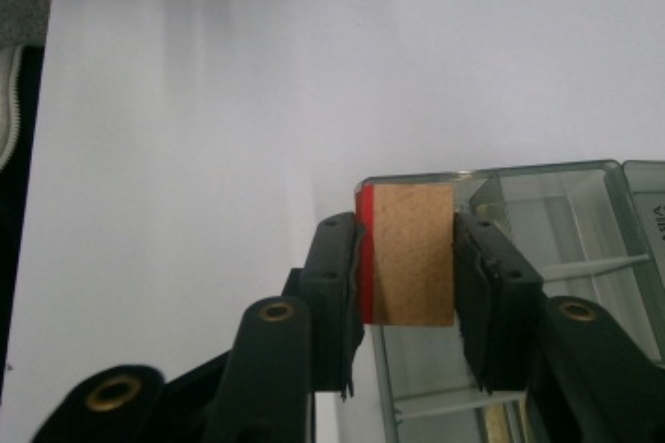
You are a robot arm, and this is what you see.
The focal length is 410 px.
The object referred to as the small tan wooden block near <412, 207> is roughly 3cm long.
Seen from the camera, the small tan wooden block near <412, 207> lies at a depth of 9cm.
